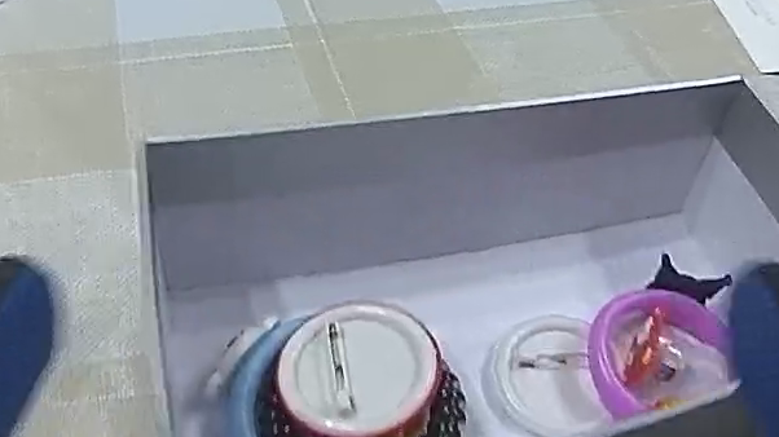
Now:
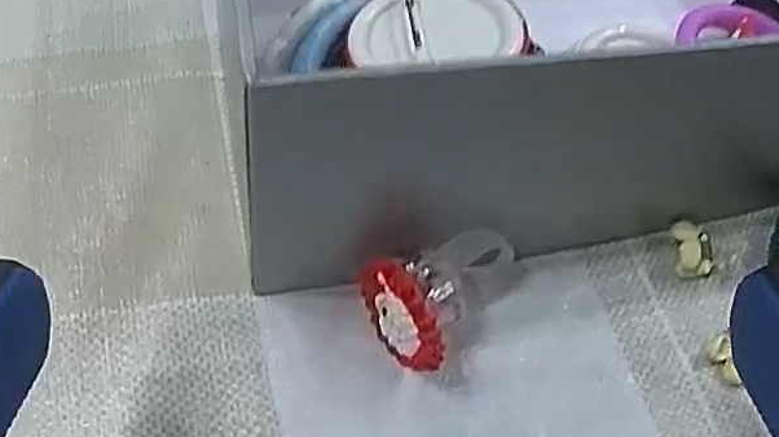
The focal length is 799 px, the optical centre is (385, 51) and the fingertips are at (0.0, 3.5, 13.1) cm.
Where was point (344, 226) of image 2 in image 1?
out of view
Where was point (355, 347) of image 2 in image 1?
out of view
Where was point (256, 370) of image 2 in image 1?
out of view
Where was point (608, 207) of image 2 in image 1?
out of view
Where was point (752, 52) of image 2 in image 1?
[640, 428]
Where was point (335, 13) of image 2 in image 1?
[265, 345]
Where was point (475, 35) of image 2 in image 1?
[393, 370]
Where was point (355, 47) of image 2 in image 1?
[284, 384]
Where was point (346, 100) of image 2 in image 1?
out of view
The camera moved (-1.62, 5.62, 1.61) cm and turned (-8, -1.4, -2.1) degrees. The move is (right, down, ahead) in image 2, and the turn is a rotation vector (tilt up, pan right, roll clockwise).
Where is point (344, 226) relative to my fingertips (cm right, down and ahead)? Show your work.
Match in image 1: out of view, so can't triangulate
Depth by eye ~ 13.9 cm
Right of the camera = (x - centre x) * depth / focal length = (344 - 385) * 13.9 / 799 = -0.7 cm
Down from the camera = (y - centre y) * depth / focal length = (226 - 51) * 13.9 / 799 = 3.0 cm
From the fingertips = (right, down, depth) - fingertips = (-0.7, 3.0, 13.9) - (0.0, 3.5, 13.1) = (-0.7, -0.5, 0.8) cm
If I closed now, would that point be between the fingertips? maybe
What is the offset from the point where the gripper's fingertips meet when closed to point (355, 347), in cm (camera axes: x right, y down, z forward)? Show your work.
Match in image 1: out of view, so can't triangulate
Depth by eye ~ 14.8 cm
Right of the camera ~ -0.6 cm
Down from the camera ~ 5.8 cm
From the fingertips = (right, down, depth) - fingertips = (-0.6, 5.8, 14.8) - (0.0, 3.5, 13.1) = (-0.6, 2.3, 1.7) cm
If I closed now, would that point be between the fingertips? no
